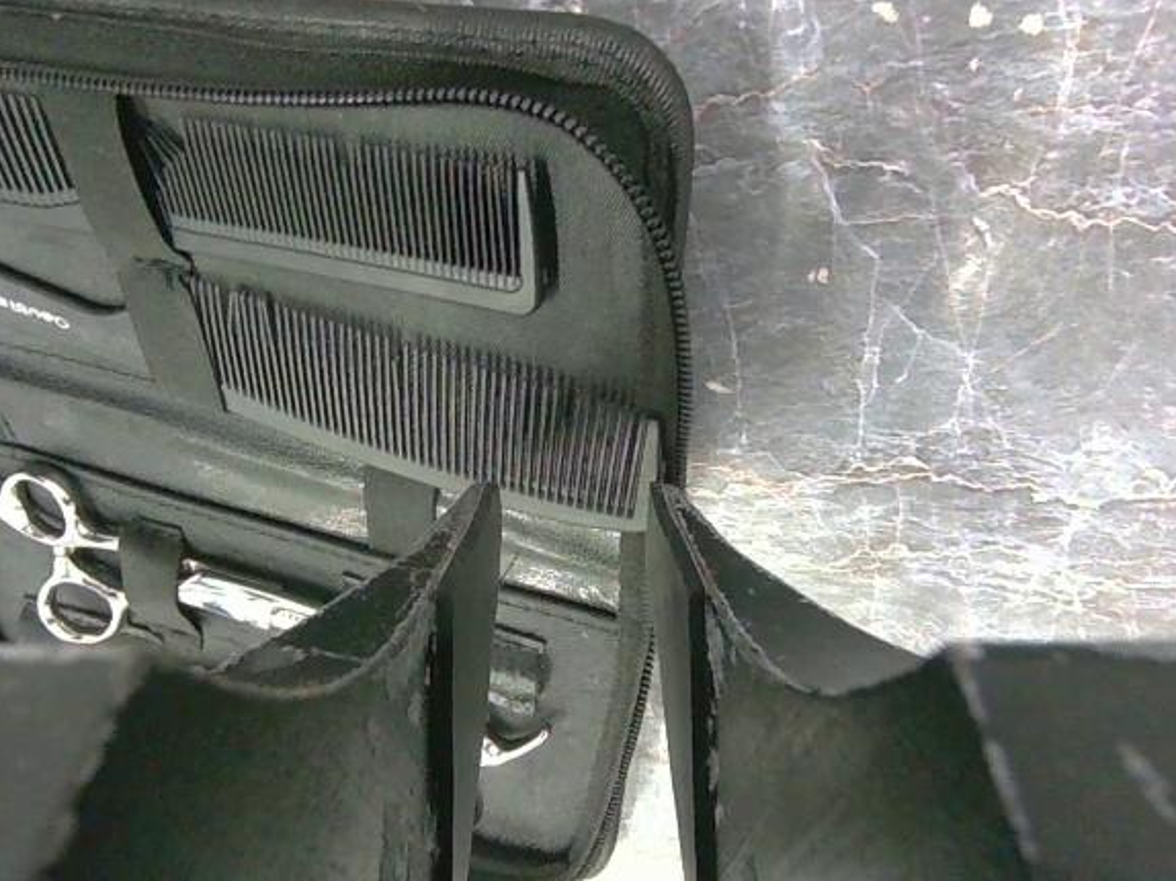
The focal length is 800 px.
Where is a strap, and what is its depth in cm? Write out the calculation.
Location: (85, 121)
Edge pixels: (75, 90), (205, 404)
Apparent size = sqrt((205 - 75)^2 + (404 - 90)^2) = 340 px
Real size ≈ 6.9 cm
Depth = focal length * real size / apparent size = 800 * 6.9 / 340 = 16.2 cm
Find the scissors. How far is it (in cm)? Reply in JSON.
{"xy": [216, 593], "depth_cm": 20.9}
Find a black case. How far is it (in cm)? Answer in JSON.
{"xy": [294, 267], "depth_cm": 16.0}
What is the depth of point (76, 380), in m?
0.197
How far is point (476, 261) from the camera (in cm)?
14.5
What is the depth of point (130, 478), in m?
0.214
